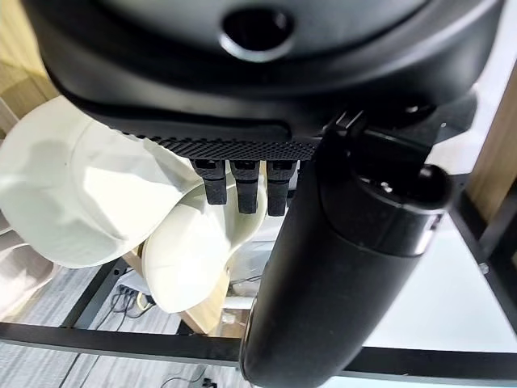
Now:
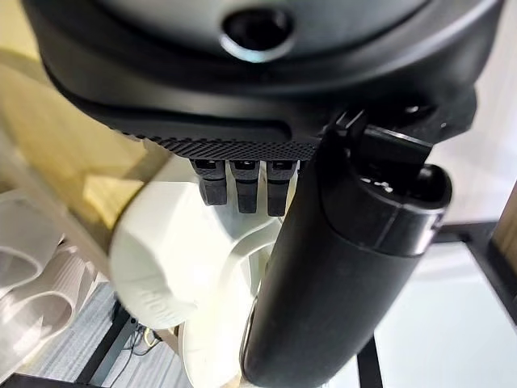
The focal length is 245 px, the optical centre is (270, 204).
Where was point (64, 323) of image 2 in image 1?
[47, 276]
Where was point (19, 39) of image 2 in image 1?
out of view
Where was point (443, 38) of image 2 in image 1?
on the gripper
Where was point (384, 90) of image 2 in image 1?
on the gripper
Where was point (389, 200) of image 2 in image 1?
on the gripper
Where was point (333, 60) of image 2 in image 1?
on the gripper
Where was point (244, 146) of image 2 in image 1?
on the gripper
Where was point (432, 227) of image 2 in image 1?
on the gripper
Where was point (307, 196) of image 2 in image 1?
on the gripper
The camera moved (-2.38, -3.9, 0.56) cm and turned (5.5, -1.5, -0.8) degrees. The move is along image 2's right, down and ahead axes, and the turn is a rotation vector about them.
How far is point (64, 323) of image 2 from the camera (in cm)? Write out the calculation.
In image 1: (47, 276)
Lens distortion: small
Corrected for the turn = (47, 276) rotated by (-5.5, 1.5, 0.8) degrees = (50, 297)
Shift in y = 297 − 323 = -26 px
Pixels from centre = 297 − 204 = 93 px
Depth = (focal length × move down − pixels from centre × move ahead) / shift = (245 × (-3.9) − 93 × 0.56) / (-26) = (-955.5 − 52.08) / (-26) = -1007.58 / (-26) = 38.8 cm
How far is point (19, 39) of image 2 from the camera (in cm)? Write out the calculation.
In image 1: out of view, so can't triangulate
Depth ≈ 11.1 cm
